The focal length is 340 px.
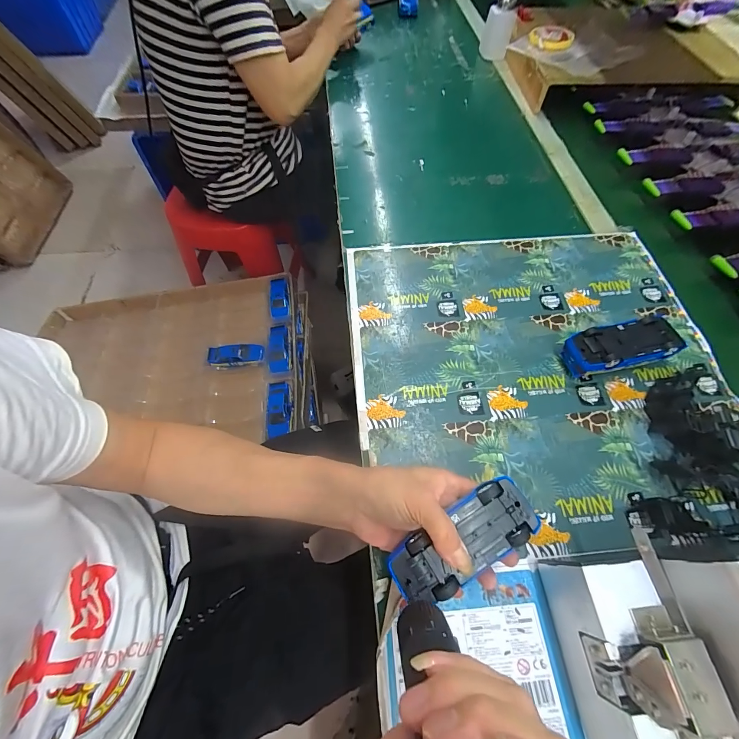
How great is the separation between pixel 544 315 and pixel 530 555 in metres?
0.298

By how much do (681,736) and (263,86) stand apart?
99.1 centimetres

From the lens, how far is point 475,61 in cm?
80.9

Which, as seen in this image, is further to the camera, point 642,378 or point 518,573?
point 642,378

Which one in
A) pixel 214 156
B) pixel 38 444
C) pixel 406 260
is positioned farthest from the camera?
pixel 214 156

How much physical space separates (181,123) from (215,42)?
17.6 centimetres

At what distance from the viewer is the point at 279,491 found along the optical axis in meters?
0.315

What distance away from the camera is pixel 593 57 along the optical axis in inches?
27.37

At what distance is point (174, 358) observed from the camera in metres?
0.852

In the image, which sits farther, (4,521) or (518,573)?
(518,573)

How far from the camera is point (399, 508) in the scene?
265mm

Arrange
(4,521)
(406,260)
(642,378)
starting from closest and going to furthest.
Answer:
(4,521) → (642,378) → (406,260)

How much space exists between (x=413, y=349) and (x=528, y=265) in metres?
0.232

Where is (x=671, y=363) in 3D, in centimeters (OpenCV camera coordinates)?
(37.9, -0.8, 42.3)

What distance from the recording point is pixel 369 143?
661 millimetres

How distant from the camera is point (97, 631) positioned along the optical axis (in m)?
0.305

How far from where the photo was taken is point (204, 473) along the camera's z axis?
331 mm

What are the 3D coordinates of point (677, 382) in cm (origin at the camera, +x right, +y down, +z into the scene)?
(35.6, 1.5, 38.9)

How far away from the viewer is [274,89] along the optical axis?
0.662m

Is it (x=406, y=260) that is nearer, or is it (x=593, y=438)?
(x=593, y=438)

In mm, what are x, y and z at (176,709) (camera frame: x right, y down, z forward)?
(-201, 355, 351)

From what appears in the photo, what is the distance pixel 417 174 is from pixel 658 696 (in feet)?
2.303

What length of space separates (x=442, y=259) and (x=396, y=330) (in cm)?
14.9
